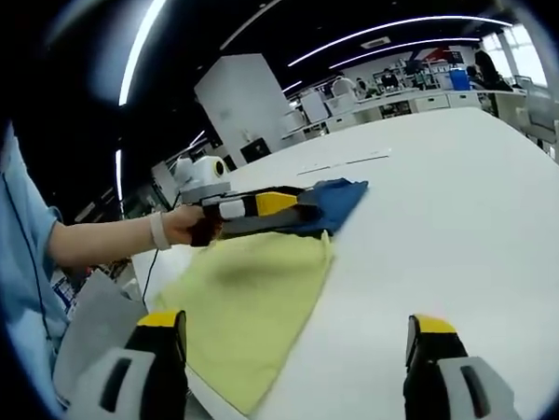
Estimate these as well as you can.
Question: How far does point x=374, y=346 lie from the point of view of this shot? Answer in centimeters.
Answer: Estimated at 11.2 centimetres.

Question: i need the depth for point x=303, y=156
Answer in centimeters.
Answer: It's roughly 81.9 centimetres from the lens.

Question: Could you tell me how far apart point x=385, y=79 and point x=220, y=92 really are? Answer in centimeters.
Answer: It's about 455.0 centimetres.

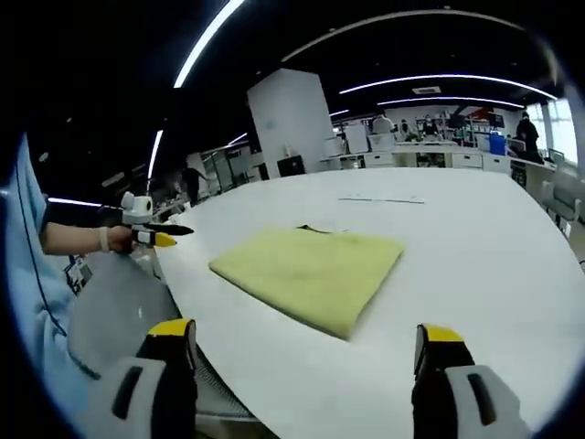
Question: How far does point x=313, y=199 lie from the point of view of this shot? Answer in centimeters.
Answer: Estimated at 71.8 centimetres.

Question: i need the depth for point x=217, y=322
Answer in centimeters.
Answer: It's roughly 24.3 centimetres from the lens.

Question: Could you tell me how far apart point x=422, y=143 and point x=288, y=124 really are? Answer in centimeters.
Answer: It's about 348.7 centimetres.

